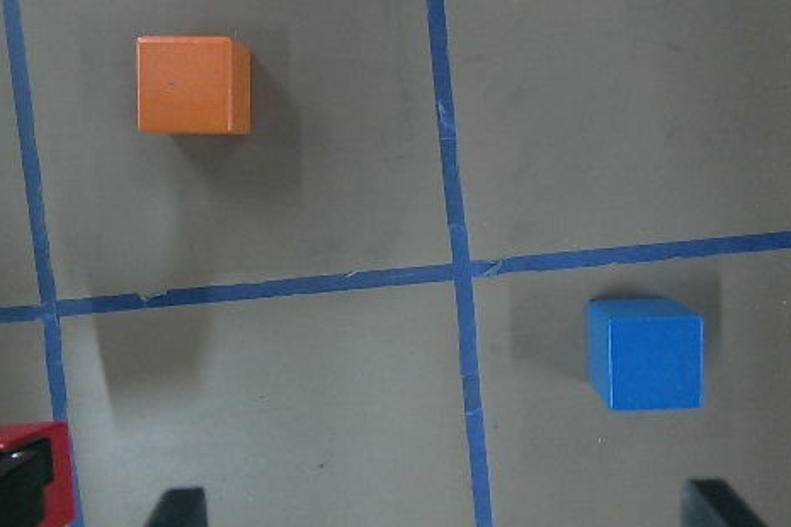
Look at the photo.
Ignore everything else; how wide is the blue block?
0.059 meters.
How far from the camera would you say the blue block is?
0.407 meters.
